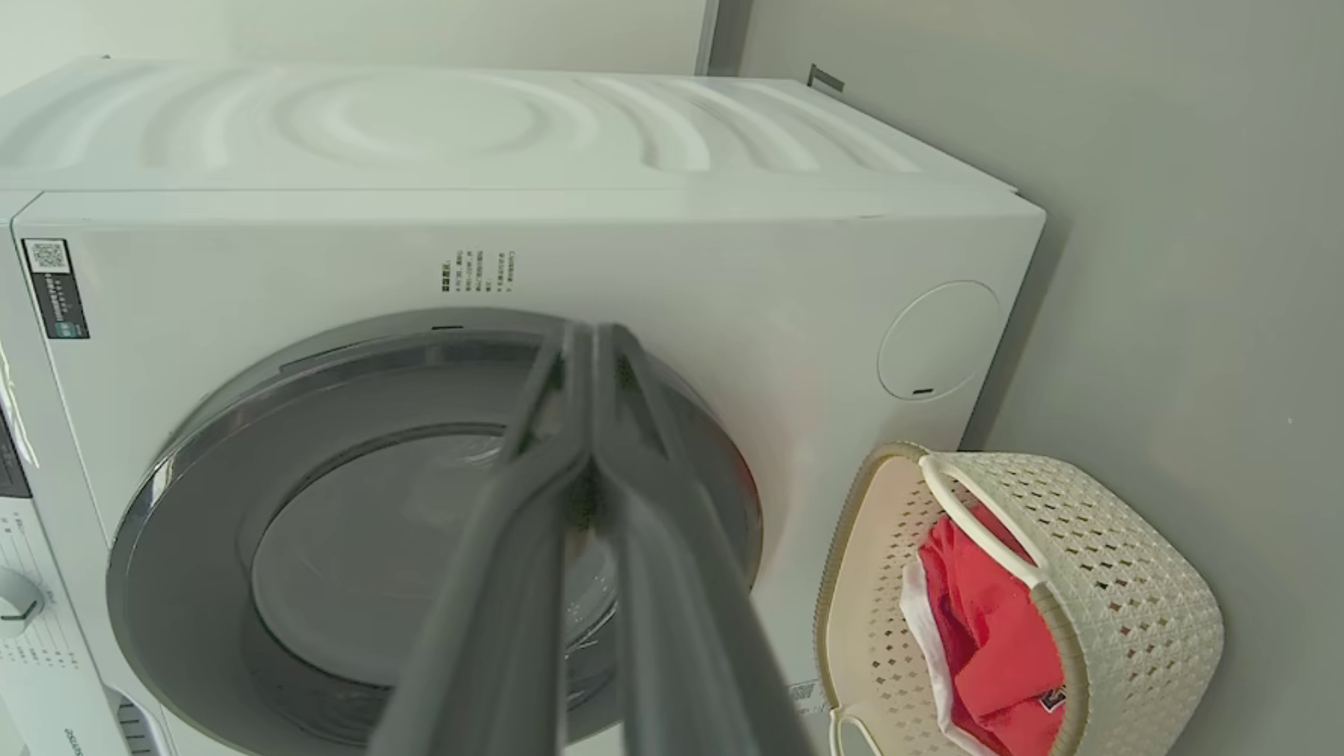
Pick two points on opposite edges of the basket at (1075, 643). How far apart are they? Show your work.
Physical size ≈ 28.6 cm
Edges: (817, 628), (1220, 652)
Size in the image = sqrt((1220 - 817)^2 + (652 - 628)^2) = 404 px
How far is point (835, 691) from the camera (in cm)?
64.1
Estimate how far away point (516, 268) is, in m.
0.478
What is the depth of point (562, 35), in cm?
101.6
